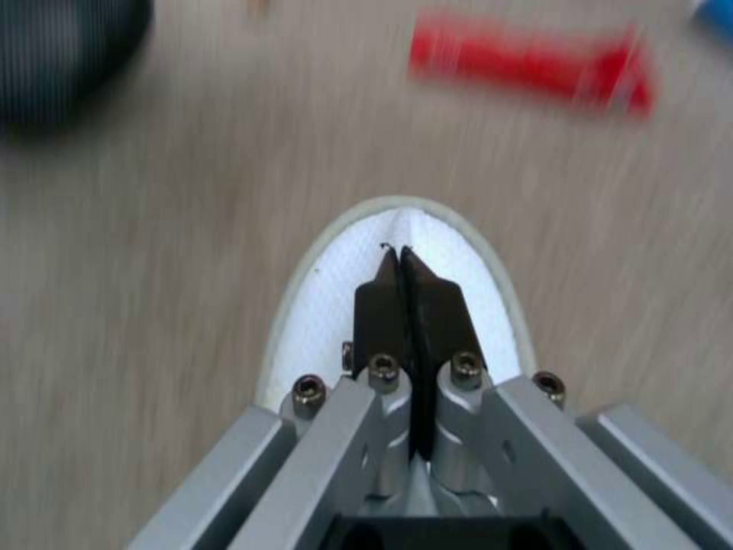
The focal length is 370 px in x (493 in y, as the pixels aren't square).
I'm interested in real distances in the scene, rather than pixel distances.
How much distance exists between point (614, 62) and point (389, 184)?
229 mm

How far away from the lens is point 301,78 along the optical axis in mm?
301

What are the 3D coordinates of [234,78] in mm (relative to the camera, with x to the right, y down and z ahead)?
(-106, -114, 295)

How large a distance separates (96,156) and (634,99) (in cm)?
41.1

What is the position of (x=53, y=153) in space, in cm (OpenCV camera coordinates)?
(-21.8, -5.9, 25.6)

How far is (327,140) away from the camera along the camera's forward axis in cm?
27.0

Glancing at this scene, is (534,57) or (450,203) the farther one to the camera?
(534,57)

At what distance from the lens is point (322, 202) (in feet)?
0.800

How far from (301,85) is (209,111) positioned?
0.071m

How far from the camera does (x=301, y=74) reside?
30.3 cm

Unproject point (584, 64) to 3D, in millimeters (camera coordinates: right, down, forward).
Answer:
(188, -134, 324)

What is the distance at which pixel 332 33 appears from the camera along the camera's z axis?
1.089 feet

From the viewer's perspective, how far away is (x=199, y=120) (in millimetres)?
271

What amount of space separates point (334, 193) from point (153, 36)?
0.211 meters

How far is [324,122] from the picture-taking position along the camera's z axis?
0.279 m

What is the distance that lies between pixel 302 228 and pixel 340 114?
0.088 meters

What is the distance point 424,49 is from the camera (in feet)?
1.075

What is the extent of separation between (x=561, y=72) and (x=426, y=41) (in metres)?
0.117

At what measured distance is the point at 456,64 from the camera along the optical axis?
32.1 centimetres
